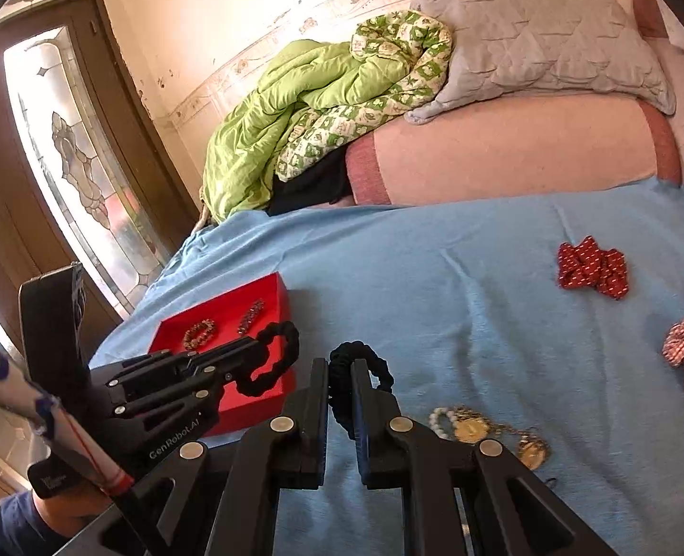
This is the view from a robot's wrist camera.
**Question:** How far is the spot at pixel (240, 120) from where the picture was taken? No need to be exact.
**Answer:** 71cm

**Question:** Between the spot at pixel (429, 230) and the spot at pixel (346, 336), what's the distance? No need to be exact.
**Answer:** 24cm

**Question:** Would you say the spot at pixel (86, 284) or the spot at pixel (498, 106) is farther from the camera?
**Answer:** the spot at pixel (86, 284)

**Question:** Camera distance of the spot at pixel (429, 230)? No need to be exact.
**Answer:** 45cm

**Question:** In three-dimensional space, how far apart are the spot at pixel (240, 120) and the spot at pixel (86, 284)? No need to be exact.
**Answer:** 80cm

